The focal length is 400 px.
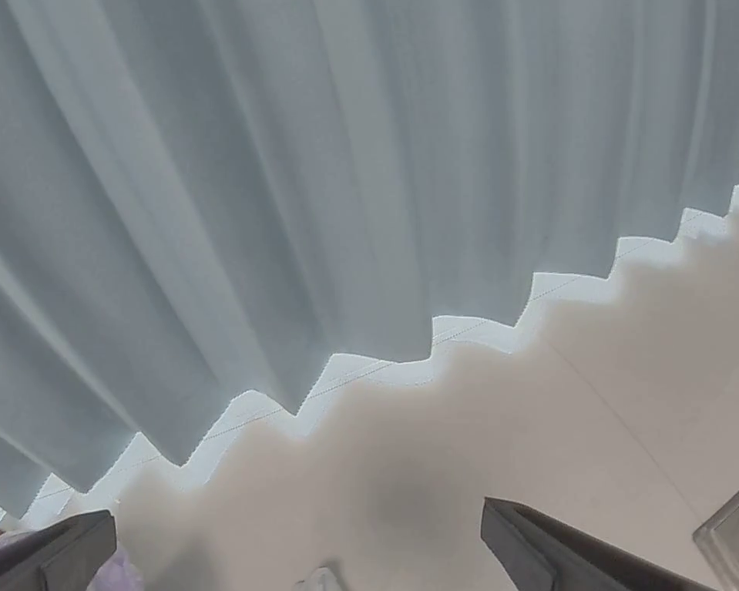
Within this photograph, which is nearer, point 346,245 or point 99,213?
point 99,213

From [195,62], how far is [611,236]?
716mm

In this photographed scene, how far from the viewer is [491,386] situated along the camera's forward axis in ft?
2.09

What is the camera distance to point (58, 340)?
378mm

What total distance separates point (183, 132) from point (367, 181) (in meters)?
0.21

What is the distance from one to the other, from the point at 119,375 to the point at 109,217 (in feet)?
0.70

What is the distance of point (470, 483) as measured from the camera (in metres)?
0.52

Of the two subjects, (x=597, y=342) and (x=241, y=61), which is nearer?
(x=241, y=61)

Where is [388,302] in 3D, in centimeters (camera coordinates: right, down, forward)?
(2.8, 1.0, 58.4)

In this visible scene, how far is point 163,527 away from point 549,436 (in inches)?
24.51

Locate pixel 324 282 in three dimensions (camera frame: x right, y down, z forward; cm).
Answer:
(-6.8, -2.0, 59.8)

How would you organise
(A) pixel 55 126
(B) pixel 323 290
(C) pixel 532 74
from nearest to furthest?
(A) pixel 55 126, (C) pixel 532 74, (B) pixel 323 290

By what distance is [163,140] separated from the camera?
340 mm

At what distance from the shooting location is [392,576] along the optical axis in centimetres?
44.2

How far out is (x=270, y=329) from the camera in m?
0.54

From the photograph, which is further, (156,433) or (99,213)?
(156,433)

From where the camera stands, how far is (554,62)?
469 millimetres

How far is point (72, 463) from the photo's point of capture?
0.53 meters

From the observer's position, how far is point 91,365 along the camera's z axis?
1.372 ft

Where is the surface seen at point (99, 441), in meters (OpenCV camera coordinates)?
(-0.476, 0.259, 0.575)

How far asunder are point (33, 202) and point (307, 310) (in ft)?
1.33

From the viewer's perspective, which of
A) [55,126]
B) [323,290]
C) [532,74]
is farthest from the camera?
[323,290]

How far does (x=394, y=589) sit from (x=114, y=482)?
0.54m
